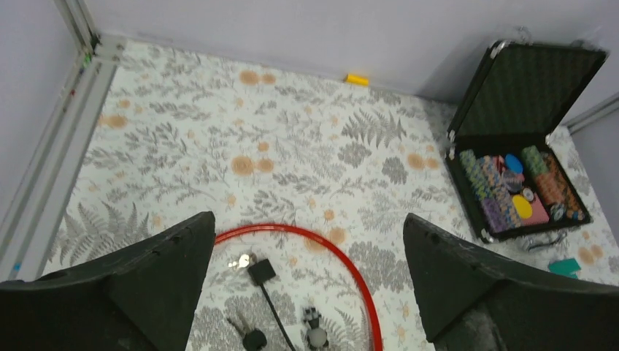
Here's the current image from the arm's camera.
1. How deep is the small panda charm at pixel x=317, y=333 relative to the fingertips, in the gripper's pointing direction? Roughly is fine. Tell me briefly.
40 mm in the pointing direction.
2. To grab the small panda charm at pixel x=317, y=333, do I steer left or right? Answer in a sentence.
For the small panda charm at pixel x=317, y=333, it's right.
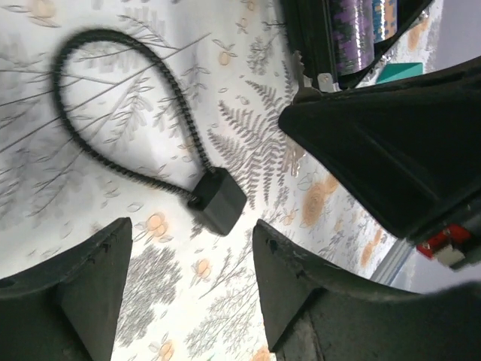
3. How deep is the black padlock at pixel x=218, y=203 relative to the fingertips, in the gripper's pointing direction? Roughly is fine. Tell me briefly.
36 mm in the pointing direction.
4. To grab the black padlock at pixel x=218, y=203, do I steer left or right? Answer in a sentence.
For the black padlock at pixel x=218, y=203, it's right.
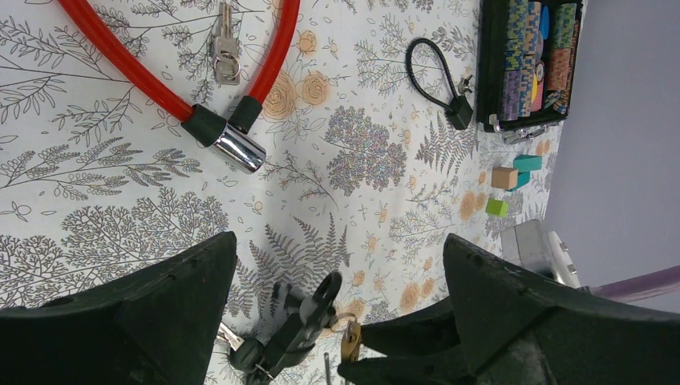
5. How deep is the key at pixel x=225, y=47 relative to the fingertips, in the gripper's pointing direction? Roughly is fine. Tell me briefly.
157 mm in the pointing direction.
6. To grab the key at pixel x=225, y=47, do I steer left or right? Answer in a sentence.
For the key at pixel x=225, y=47, it's left.
